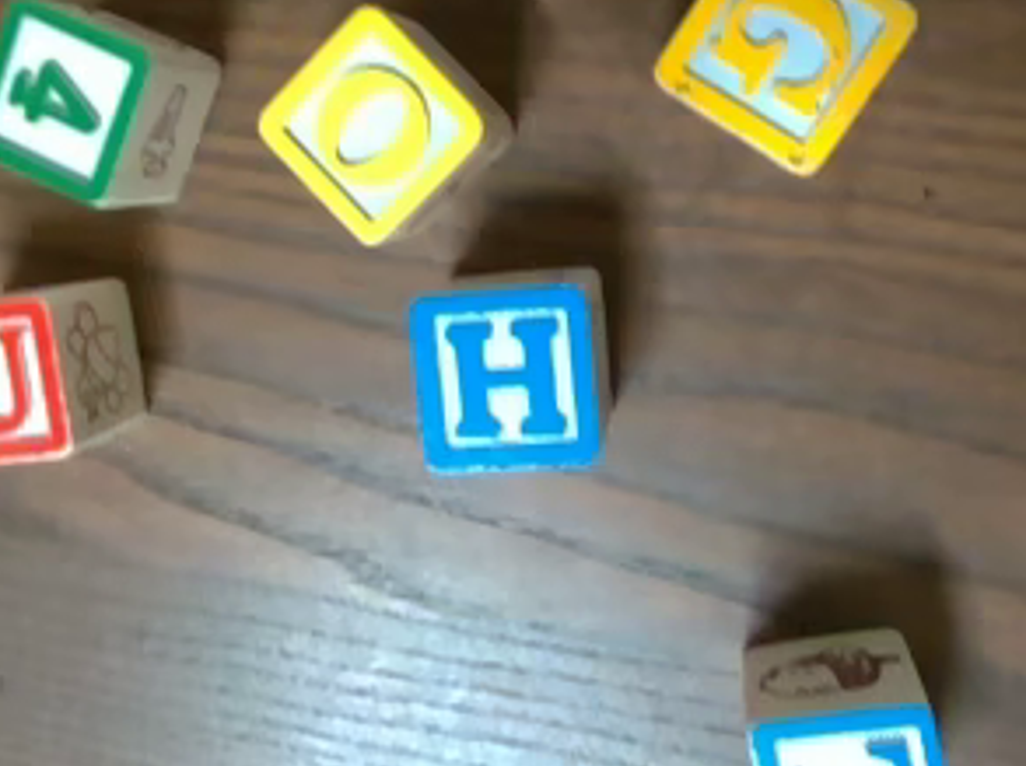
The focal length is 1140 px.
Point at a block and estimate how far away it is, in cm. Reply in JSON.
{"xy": [796, 33], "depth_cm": 17.5}
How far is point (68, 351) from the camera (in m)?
0.212
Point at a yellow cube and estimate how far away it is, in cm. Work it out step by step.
Pixel: (383, 124)
Endpoints: (311, 55), (447, 191)
Apparent size = √((447 − 311)² + (191 − 55)²) = 192 px
Physical size ≈ 3.3 cm
Distance from the camera = focal length × physical size ÷ apparent size = 1140 × 3.3 ÷ 192 = 19.6 cm
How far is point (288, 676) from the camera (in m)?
0.239
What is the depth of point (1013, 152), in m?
0.198
